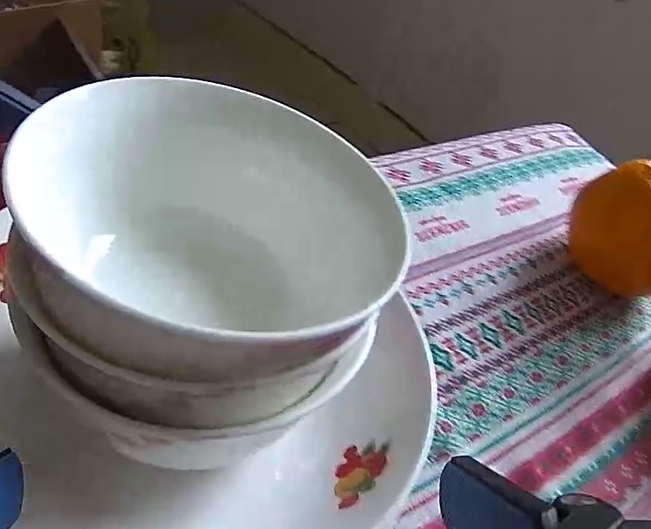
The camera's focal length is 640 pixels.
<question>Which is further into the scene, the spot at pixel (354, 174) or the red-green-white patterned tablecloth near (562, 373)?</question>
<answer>the red-green-white patterned tablecloth near (562, 373)</answer>
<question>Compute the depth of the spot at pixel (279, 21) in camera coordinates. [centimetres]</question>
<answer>about 153.9 cm</answer>
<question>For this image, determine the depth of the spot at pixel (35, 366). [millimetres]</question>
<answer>about 152 mm</answer>
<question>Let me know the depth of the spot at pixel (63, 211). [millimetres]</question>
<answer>about 175 mm</answer>
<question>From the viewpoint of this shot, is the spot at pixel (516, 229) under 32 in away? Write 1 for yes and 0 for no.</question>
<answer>1</answer>
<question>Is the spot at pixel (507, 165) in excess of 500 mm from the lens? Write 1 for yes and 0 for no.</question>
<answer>0</answer>
